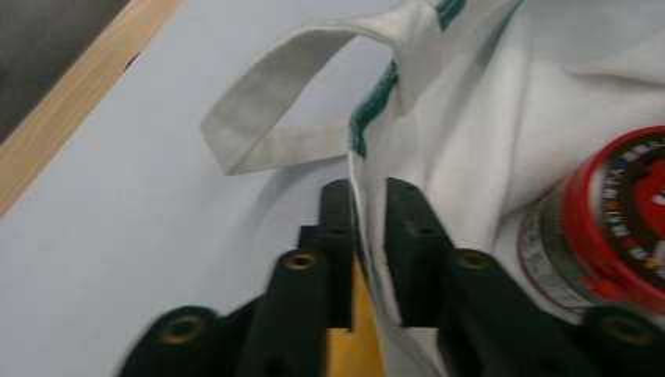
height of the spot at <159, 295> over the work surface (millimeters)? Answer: 0
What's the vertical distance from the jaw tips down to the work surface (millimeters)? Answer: 88
